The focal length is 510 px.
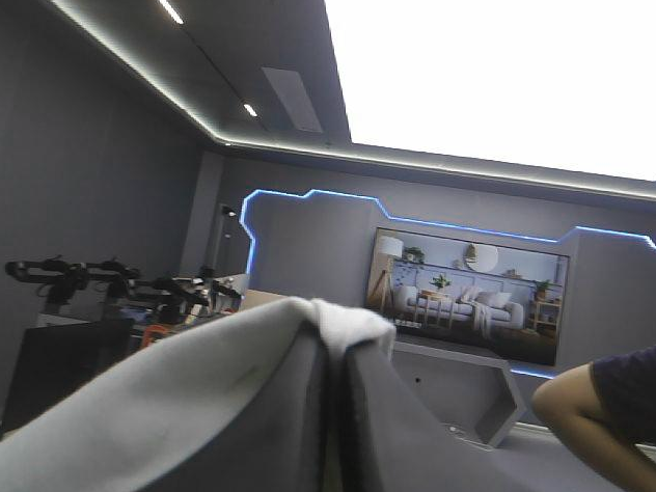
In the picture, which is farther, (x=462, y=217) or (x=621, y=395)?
(x=462, y=217)

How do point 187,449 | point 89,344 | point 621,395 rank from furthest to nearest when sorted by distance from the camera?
point 89,344
point 621,395
point 187,449

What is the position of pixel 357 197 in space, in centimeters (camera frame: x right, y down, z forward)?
(31.4, -51.2, 540.8)

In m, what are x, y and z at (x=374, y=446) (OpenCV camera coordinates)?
(0.006, 0.027, 0.071)

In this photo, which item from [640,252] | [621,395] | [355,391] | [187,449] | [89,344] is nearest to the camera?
[355,391]

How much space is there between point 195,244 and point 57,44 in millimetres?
2829

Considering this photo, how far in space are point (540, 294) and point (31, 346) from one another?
4658 mm

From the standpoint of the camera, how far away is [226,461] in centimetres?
6.7

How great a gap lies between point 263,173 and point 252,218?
0.507 m

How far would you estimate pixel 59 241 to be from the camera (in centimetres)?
335.9

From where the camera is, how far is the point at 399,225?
5383mm

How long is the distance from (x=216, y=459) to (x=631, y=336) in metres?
5.723

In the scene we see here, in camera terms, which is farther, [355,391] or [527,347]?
[527,347]

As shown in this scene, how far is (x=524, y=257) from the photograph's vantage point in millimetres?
5290

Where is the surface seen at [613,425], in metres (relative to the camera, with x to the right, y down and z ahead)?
(0.462, 0.288, 0.850)

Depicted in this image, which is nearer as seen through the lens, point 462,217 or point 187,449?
point 187,449

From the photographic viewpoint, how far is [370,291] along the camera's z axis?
5256 millimetres

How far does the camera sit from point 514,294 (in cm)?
524.4

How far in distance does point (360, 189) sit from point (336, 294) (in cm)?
114.2

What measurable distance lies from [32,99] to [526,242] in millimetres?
4504

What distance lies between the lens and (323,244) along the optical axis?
5.352m

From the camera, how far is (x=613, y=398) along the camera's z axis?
849 millimetres

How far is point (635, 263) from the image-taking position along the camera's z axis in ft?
16.629
